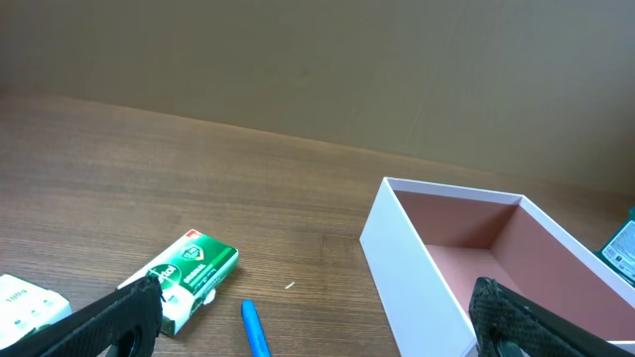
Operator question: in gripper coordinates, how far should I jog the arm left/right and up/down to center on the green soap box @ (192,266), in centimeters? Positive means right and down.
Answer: (-10.5, 11.4)
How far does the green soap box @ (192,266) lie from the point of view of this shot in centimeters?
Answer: 27.3
